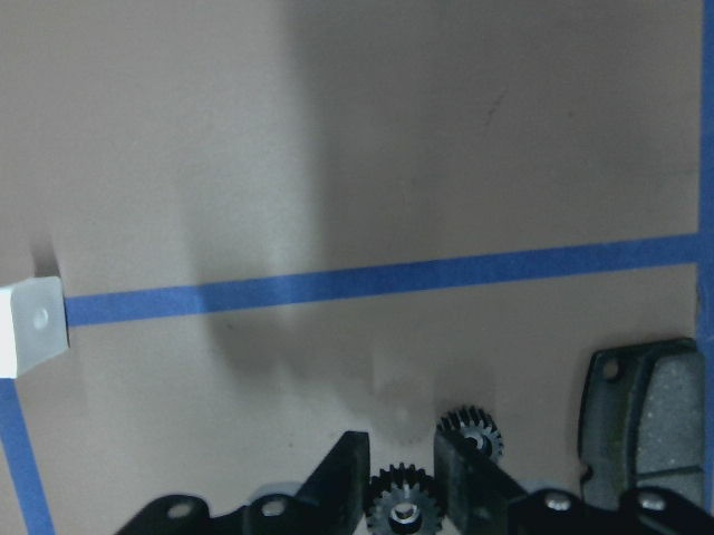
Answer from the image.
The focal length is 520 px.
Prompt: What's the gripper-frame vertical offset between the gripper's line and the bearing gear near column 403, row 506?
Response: 0.5 centimeters down

